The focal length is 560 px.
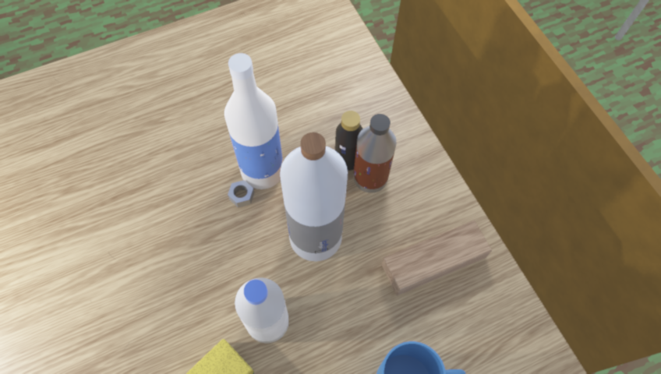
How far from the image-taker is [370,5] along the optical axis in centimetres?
241.5

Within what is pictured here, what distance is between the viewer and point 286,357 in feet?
2.80

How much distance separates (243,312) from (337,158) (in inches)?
9.49

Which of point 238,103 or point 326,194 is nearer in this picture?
point 326,194

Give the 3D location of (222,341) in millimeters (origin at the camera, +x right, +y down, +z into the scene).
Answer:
(-160, 229, 829)

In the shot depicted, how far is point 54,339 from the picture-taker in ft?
2.83

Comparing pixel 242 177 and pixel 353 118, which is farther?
pixel 242 177

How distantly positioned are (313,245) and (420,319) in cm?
20.9

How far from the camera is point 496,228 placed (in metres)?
1.41

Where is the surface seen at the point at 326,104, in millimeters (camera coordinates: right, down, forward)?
(-8, -157, 1056)

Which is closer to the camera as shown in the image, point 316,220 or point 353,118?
point 316,220

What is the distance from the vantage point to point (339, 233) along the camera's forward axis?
0.86m

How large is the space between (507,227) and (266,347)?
0.74 meters

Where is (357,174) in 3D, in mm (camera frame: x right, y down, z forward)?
(45, -22, 944)

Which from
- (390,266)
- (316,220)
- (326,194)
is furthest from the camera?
(390,266)

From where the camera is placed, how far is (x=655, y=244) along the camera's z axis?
2.966 feet

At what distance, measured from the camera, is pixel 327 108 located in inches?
41.39

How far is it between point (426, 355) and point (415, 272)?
0.434 ft

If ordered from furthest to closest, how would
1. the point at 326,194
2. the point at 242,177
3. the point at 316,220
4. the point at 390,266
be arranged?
the point at 242,177
the point at 390,266
the point at 316,220
the point at 326,194

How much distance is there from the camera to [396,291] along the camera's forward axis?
0.89 meters

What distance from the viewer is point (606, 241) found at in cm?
101.8

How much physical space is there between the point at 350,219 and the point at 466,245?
19.7cm

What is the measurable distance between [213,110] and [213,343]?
0.43 metres
